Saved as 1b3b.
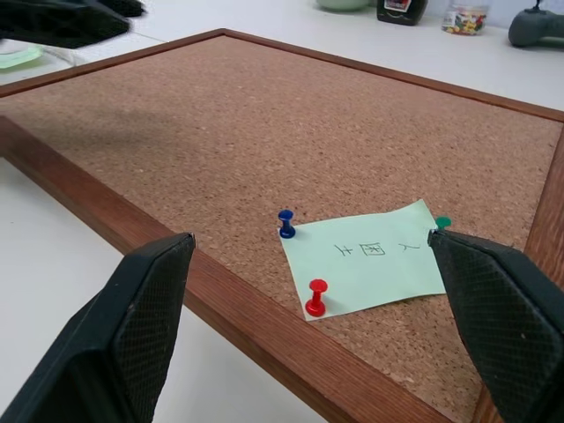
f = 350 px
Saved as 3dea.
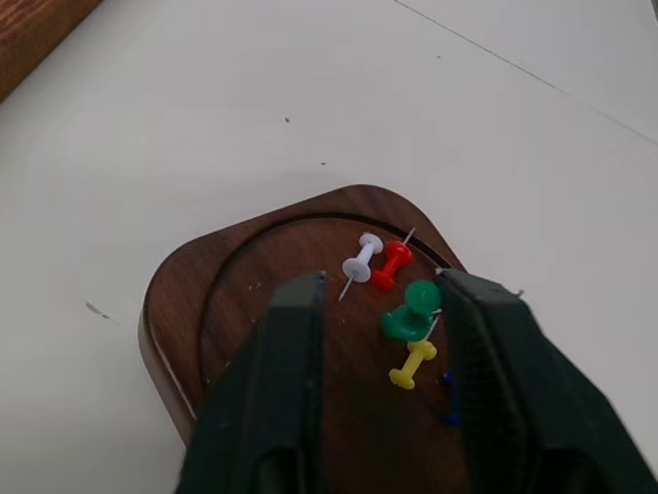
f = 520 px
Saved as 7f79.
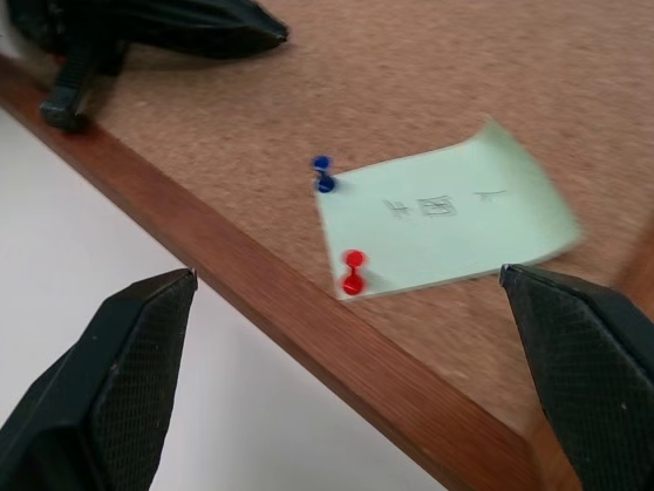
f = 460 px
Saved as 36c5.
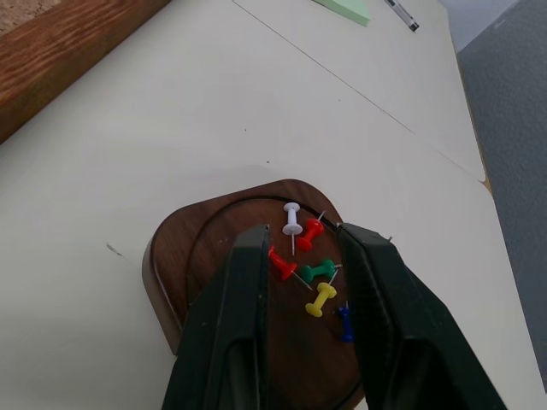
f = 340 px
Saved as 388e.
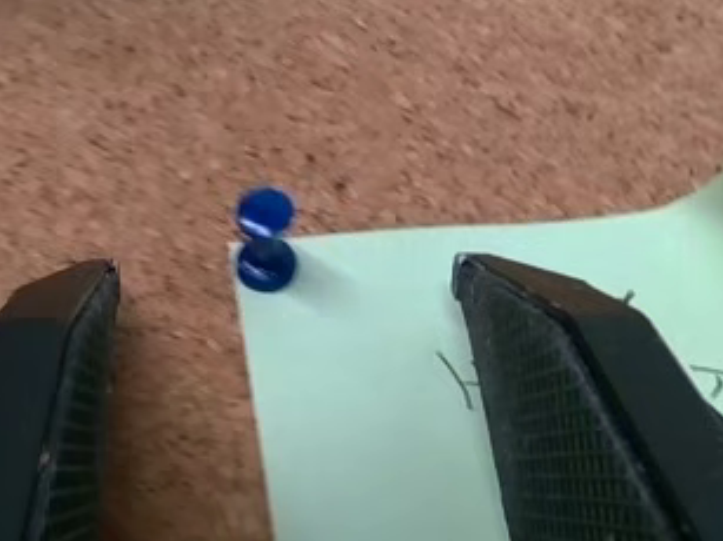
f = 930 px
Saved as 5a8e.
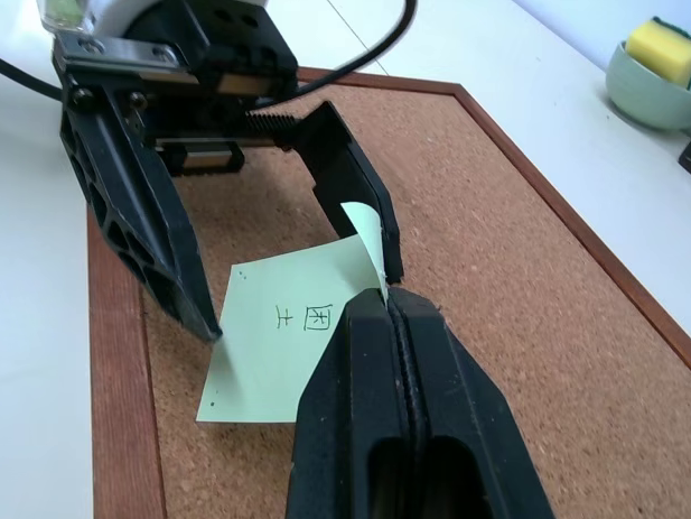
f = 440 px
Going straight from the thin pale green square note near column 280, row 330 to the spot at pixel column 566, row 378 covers 15 centimeters.
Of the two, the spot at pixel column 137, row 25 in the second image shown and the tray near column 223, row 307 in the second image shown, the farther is the spot at pixel column 137, row 25 in the second image shown.
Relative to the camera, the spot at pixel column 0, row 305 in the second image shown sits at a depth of 12 centimeters.
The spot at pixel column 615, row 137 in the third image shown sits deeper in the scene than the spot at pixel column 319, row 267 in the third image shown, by 3 centimeters.
